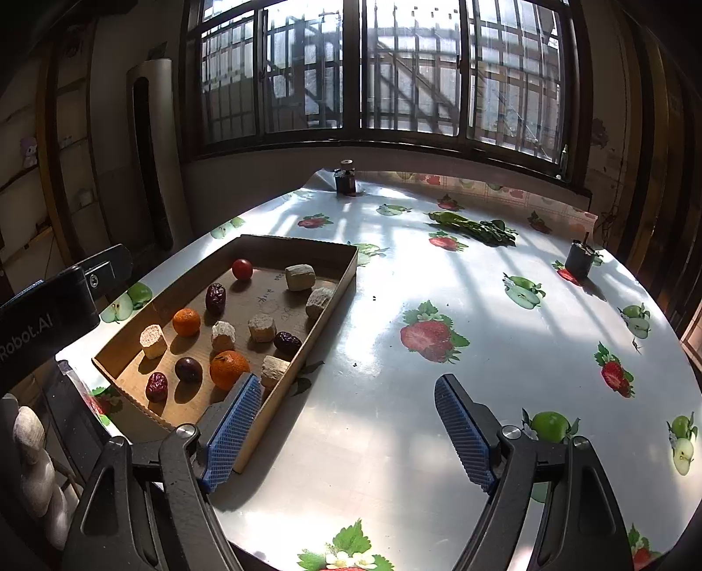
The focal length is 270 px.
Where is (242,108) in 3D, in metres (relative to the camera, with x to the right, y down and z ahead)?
(-0.764, -1.431, 1.486)

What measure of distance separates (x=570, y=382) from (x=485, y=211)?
56.6 cm

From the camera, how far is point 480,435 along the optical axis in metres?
0.071

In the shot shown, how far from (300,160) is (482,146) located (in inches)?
40.16

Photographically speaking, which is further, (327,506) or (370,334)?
(370,334)

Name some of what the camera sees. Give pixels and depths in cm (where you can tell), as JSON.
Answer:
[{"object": "small dark cup", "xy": [579, 257]}, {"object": "tray", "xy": [298, 246], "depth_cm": 38.3}, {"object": "dark jar", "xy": [345, 178], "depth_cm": 70.3}]

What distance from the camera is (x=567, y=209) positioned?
0.537 meters

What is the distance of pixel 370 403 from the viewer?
0.214 metres

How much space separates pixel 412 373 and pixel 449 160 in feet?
4.162

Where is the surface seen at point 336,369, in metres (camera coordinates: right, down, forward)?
(-0.009, 0.061, 0.243)

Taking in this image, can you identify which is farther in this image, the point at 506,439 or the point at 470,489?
the point at 470,489

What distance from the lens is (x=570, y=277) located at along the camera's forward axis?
15.10 inches

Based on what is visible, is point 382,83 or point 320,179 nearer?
point 320,179

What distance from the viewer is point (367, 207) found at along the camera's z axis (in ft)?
2.036

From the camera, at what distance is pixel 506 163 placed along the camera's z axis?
3.403 feet

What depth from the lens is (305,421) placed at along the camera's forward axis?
200mm

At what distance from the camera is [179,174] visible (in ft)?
5.076

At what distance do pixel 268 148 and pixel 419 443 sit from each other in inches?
66.40
